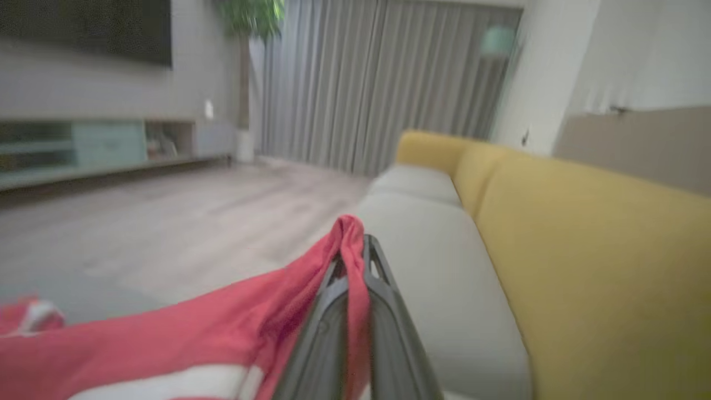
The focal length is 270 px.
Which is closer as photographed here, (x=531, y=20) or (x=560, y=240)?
(x=560, y=240)

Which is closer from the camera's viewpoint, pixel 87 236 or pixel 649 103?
pixel 649 103

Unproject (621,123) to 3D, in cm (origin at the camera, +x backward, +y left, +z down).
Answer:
(-94.1, -95.0, -35.8)

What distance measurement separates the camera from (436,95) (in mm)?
3144

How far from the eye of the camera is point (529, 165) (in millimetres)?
1013

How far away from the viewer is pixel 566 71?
4.679ft

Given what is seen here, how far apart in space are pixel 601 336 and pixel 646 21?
1637mm

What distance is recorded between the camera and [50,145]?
5.113 feet

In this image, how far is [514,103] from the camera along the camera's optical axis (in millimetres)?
2334

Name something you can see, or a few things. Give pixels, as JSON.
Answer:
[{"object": "fabric", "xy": [222, 334]}]

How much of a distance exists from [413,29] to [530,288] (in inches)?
130.00

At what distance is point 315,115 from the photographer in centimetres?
356.0

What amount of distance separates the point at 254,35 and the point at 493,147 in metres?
2.605

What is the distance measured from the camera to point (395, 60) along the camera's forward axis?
313.5 cm

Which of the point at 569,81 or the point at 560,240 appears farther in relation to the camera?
the point at 569,81

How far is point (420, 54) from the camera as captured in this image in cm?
305.4

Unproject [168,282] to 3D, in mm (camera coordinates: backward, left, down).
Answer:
(-1063, 738, 235)

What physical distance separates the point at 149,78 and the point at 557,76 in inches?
115.46
